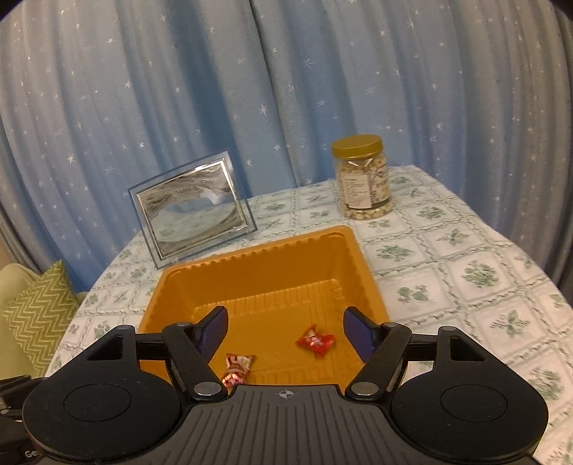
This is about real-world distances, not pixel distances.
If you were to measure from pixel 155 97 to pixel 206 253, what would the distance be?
48.2 cm

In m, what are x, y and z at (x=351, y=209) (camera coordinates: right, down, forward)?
(0.119, -0.070, 0.474)

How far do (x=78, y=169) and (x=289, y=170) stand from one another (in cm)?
71.3

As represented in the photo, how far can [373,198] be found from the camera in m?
0.44

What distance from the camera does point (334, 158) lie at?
451mm

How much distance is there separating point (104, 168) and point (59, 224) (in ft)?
1.35

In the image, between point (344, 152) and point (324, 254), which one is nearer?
point (324, 254)

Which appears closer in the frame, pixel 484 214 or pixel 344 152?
pixel 344 152

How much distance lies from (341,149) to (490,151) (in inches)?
22.12

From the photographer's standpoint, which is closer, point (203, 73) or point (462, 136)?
point (203, 73)

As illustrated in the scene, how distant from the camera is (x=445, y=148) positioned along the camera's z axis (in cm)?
68.2

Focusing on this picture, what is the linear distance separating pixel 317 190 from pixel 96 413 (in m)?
0.65

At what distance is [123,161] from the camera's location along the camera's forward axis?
27.04 inches

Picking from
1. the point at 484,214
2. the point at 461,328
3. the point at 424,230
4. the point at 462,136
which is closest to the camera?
the point at 461,328

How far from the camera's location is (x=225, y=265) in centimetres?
35.3

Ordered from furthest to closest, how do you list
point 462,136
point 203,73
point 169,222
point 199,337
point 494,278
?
point 462,136
point 203,73
point 169,222
point 494,278
point 199,337

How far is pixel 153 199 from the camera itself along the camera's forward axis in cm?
46.4

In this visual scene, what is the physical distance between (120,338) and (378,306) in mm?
204

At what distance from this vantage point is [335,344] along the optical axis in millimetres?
272

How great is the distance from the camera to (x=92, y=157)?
0.67 meters

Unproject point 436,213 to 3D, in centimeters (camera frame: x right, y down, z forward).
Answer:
(26.2, -6.0, 41.4)

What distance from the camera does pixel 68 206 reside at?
0.80 metres

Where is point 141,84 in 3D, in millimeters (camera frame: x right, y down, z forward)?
(-407, -461, 568)
